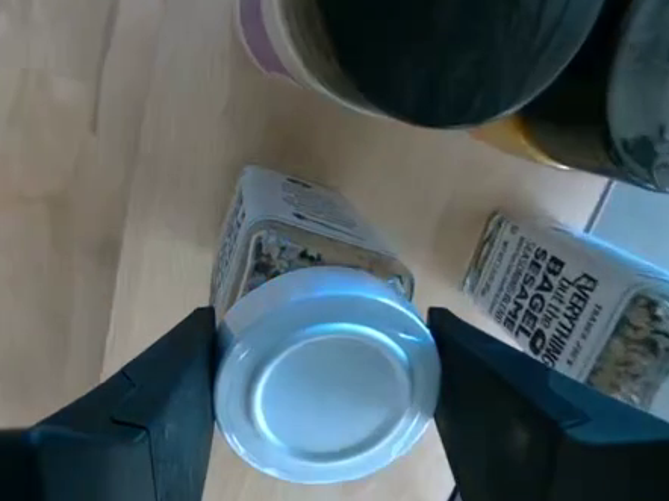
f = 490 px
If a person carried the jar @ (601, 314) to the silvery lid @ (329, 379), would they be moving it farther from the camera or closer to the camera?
Closer.
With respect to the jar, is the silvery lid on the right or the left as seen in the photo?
Left.
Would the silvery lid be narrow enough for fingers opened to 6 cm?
Yes.
